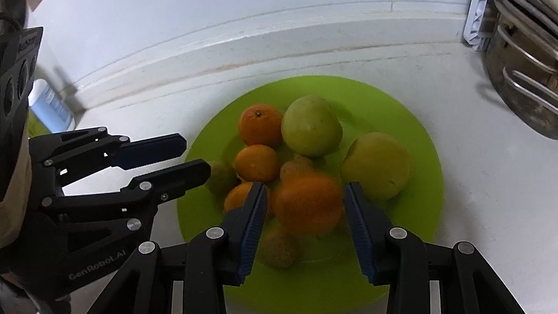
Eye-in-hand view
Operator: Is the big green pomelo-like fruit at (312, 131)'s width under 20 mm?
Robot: no
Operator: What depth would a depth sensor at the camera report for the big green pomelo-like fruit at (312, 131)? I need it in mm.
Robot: 177 mm
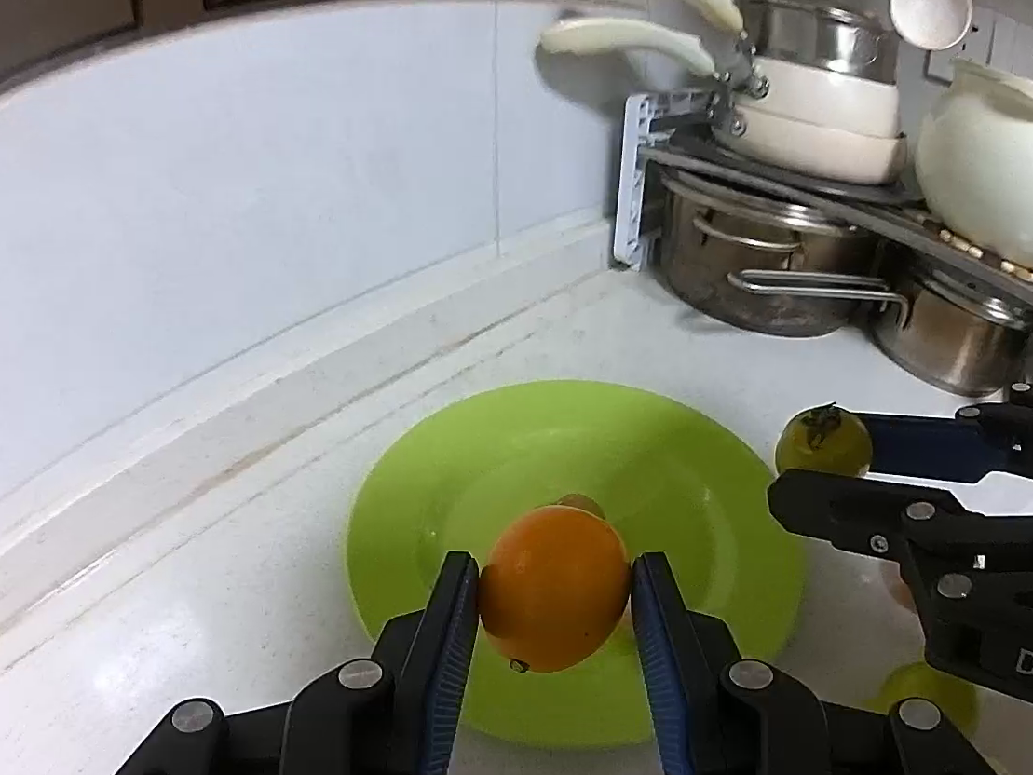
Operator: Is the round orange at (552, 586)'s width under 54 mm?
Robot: yes
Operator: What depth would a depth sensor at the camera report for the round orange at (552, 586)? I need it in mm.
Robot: 111 mm
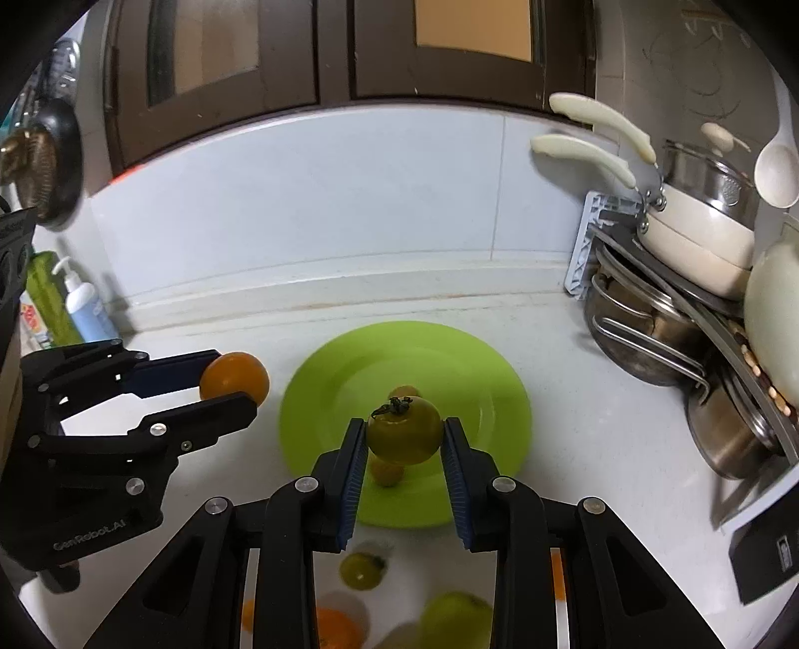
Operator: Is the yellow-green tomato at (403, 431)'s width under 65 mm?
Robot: yes
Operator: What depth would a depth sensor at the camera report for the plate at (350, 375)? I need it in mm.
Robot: 306 mm
